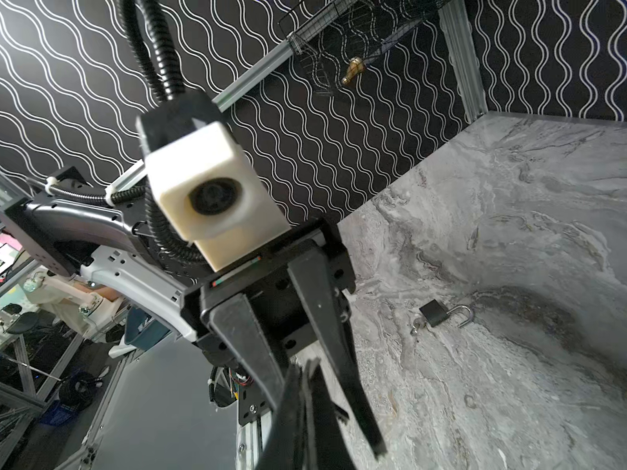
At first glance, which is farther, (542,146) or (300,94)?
(300,94)

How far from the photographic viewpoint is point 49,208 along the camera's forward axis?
0.291 metres

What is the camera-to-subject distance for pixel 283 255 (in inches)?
5.79

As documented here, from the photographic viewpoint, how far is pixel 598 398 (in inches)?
10.47

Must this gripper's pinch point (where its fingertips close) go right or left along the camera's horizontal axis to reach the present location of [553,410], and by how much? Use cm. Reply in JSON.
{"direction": "right", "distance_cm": 24.3}

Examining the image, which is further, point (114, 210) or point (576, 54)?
point (576, 54)

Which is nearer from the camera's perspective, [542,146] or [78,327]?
[542,146]

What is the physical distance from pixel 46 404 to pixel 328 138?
3120mm

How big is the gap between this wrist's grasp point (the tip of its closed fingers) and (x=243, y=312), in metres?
0.045

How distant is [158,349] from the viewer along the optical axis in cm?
75.9

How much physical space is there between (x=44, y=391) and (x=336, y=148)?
3.172m

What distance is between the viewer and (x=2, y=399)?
6.556 ft

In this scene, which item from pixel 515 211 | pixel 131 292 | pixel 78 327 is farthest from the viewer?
pixel 78 327

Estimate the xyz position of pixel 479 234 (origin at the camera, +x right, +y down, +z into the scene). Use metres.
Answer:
(0.280, -0.002, 0.456)

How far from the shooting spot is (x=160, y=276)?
0.395 meters

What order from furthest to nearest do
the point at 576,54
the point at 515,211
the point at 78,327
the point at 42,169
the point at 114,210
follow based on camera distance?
1. the point at 78,327
2. the point at 42,169
3. the point at 576,54
4. the point at 515,211
5. the point at 114,210

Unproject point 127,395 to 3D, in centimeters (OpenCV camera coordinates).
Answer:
(-49.0, 39.5, 68.5)

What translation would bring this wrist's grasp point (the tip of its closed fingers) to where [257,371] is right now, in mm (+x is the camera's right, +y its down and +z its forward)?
(-19, 5, 16)

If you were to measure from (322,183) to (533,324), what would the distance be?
20.39 inches

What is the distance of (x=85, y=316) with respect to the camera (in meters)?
1.079

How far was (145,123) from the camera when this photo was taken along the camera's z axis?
0.284ft

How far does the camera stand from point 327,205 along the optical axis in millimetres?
755

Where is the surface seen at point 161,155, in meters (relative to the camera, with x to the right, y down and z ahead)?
(-0.050, -0.024, 0.083)

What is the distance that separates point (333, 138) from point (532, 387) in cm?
57.6

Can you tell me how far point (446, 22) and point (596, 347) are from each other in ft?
2.218

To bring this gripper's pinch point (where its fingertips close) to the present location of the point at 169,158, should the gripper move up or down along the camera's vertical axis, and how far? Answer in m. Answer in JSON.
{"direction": "up", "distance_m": 0.072}

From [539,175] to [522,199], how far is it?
5.9 centimetres
